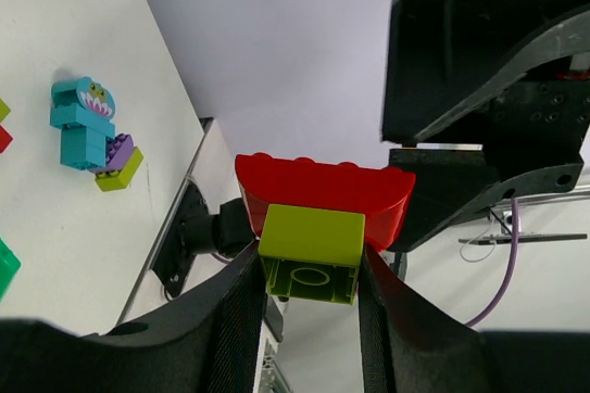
In this gripper camera view, is the yellow-green lego seen at x=311, y=248 too wide to fit between fingers that open to 7.3cm?
A: Yes B: No
=> B: No
which way does the red lego seen at x=303, y=182 move in the image to get to the yellow-green lego seen at x=311, y=248, up or down?
A: up B: down
=> B: down
